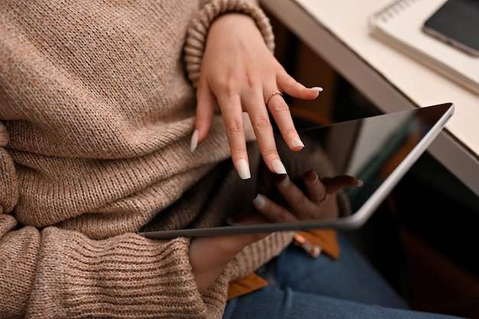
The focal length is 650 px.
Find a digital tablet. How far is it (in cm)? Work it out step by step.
Position in the image: (359, 160)
Endpoints: (152, 238), (453, 112)
Size in the image = sqrt((453 - 152)^2 + (238 - 112)^2) = 326 px
Actual size: about 31.0 cm
Distance from the camera = focal length * actual size / size in the image = 650 * 31.0 / 326 = 61.8 cm
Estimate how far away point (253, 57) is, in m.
0.728
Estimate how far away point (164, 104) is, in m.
0.706
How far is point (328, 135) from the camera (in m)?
0.693
